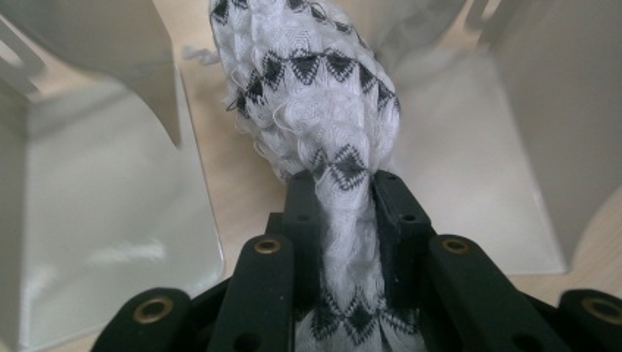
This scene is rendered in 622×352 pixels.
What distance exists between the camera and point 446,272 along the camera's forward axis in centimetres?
6.4

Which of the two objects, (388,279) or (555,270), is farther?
(555,270)

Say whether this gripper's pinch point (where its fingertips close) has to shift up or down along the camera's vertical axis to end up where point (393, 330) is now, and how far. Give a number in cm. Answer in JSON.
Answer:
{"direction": "down", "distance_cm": 3.0}

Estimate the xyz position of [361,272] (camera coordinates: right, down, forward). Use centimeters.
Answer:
(1.3, 2.4, 8.0)

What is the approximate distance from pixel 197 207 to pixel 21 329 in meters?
0.08

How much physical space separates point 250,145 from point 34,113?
4.83 inches

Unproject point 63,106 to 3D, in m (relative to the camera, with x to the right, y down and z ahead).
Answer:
(-0.140, -0.039, 0.178)

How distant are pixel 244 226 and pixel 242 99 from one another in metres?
0.06

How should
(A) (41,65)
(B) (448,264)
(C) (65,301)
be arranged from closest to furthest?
(B) (448,264)
(C) (65,301)
(A) (41,65)

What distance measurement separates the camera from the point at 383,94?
0.10 metres

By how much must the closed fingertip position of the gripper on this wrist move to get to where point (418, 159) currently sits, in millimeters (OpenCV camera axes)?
(46, -16, 52)

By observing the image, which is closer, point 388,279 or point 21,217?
point 388,279

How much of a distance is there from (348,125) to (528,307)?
58 mm

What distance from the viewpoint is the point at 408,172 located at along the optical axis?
0.16 m

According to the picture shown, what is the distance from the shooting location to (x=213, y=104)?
0.592 ft

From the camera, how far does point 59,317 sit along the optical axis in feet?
0.44

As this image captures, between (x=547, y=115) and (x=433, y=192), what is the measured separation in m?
0.07

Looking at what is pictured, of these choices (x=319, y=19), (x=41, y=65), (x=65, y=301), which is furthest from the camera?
(x=41, y=65)

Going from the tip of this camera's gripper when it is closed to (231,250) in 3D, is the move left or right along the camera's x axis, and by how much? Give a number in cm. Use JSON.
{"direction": "left", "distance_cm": 4.6}

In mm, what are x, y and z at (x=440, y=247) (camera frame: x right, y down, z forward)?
(29, 16, 72)

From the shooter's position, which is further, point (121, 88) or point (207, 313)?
point (121, 88)

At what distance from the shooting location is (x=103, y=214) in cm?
15.2

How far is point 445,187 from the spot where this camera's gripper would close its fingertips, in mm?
74

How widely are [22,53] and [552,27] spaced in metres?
0.27

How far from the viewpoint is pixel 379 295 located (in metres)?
0.08

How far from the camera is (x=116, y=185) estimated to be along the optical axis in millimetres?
158

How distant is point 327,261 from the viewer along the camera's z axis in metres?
0.08
